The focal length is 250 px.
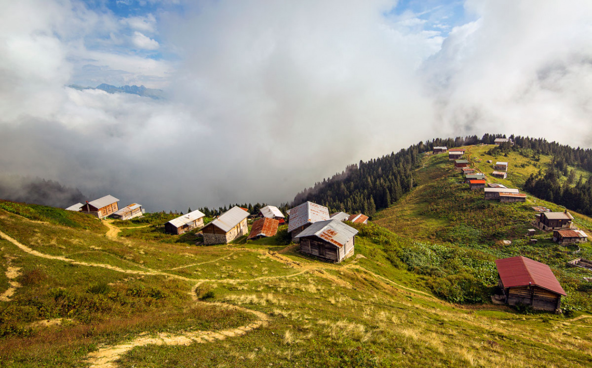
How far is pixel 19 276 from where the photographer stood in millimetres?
20000

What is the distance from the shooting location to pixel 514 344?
19.4 m

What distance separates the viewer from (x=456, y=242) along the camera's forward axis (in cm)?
7538

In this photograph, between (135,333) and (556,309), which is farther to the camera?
(556,309)

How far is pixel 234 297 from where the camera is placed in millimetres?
22000

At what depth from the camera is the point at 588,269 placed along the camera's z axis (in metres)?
52.5

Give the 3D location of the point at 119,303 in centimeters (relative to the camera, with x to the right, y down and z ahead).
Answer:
(-1273, 864, 1827)

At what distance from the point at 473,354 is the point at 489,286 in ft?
91.1

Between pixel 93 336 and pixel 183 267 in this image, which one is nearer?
pixel 93 336

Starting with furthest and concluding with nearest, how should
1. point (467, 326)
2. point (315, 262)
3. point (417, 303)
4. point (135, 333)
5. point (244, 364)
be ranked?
point (315, 262) > point (417, 303) > point (467, 326) > point (135, 333) > point (244, 364)

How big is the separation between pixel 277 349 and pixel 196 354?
4.17 m

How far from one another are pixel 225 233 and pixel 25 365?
148ft

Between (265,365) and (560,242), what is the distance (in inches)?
3485

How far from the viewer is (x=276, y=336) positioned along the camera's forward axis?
15141 mm

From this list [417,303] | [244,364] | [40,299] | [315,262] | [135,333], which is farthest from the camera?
[315,262]

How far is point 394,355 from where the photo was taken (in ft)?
45.4

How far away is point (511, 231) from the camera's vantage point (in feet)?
248

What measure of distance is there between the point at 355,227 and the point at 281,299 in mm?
32815

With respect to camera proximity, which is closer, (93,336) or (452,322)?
(93,336)

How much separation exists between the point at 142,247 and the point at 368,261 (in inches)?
1303

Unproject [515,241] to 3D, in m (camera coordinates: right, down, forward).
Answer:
(60.72, 15.88, 70.00)

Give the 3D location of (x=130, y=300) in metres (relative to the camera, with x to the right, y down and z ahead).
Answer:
(-12.33, 8.69, 18.86)

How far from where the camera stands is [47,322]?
50.3ft
